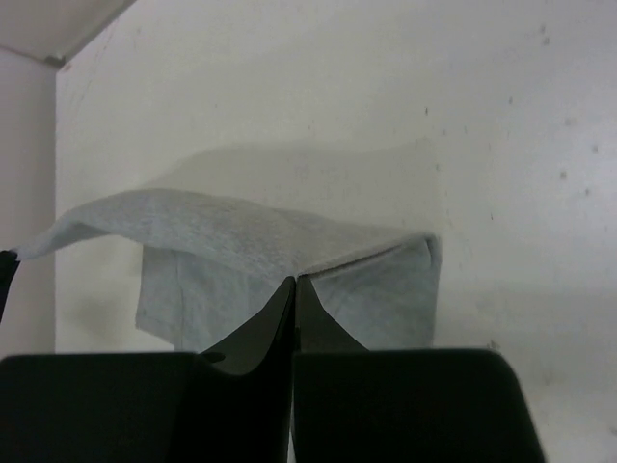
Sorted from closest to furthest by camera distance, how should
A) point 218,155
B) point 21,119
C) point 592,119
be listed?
point 592,119 < point 218,155 < point 21,119

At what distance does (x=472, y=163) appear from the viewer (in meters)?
0.24

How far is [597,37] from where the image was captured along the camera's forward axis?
20.4 cm

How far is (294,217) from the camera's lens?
1.074 feet

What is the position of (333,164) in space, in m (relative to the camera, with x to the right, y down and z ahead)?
(0.019, -0.057, 0.308)

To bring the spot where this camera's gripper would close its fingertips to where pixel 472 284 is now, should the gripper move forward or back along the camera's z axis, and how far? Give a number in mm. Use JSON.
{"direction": "forward", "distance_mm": 90}

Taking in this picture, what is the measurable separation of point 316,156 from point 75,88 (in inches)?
21.74

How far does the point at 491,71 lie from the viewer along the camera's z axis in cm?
23.6

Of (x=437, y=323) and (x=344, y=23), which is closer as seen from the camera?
(x=437, y=323)

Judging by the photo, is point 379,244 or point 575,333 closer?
point 575,333

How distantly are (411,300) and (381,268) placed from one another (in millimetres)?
30

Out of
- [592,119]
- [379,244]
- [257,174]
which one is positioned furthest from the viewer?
[257,174]

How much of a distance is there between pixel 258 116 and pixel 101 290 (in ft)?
1.25

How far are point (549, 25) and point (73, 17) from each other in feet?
2.27

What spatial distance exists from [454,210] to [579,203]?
6.8 cm

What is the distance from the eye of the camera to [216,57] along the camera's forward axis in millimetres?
407

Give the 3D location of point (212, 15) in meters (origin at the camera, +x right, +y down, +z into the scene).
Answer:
(-0.108, -0.242, 0.415)

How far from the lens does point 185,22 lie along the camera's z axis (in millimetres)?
446

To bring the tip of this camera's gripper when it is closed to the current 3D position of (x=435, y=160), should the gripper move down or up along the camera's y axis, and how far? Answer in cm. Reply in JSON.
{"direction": "up", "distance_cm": 7.0}

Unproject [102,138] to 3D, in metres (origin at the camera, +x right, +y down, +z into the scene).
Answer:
(-0.316, -0.147, 0.573)

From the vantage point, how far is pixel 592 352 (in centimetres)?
20.1

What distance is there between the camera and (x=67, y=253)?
644 mm

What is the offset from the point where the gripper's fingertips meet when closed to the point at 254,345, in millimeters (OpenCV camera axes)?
(-7, 5, -67)

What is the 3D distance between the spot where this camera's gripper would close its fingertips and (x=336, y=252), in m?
0.13

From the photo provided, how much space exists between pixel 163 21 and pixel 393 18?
336 millimetres

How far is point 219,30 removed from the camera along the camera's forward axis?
40.5 centimetres

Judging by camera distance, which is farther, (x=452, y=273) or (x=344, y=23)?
(x=344, y=23)
